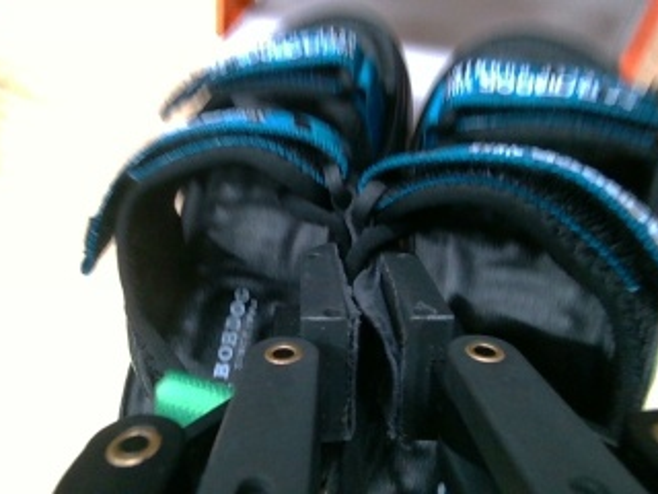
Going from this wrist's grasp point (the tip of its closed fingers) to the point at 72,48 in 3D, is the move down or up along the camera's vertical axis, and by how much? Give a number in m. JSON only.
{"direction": "up", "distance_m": 0.168}

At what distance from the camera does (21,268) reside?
0.267 meters

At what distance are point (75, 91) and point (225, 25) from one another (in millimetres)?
130

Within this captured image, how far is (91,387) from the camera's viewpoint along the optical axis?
0.223 metres

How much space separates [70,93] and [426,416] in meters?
0.362

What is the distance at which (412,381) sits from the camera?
0.242 ft

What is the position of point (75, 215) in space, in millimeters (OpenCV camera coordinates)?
(-160, -20, 277)

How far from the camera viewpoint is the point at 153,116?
0.984 feet

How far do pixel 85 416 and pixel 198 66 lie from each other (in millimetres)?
233

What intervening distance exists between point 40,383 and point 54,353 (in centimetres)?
1.7

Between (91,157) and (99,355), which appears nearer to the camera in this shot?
(99,355)

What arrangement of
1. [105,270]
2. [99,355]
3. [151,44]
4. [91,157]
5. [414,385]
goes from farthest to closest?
[151,44] > [91,157] > [105,270] > [99,355] > [414,385]

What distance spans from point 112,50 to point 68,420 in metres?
0.274

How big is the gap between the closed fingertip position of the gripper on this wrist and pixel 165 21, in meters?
0.323

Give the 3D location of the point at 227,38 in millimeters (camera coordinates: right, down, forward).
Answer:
(-69, -142, 301)

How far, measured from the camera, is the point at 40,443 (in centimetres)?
21.6

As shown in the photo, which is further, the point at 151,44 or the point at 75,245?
the point at 151,44

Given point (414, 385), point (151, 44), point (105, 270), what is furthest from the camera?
point (151, 44)

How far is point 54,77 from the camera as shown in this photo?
0.345 meters

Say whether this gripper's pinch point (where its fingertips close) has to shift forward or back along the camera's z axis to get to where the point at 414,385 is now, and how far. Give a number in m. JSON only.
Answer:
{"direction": "back", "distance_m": 0.039}

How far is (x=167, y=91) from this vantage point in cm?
30.8

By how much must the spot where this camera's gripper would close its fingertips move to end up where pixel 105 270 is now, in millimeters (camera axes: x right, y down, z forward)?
(-134, 7, 139)

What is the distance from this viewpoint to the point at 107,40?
350mm

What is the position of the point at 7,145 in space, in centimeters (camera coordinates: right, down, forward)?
(-23.7, -7.5, 32.1)

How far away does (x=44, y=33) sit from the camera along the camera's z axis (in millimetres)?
375

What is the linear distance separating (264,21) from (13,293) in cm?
23.5

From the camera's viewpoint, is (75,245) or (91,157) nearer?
(75,245)
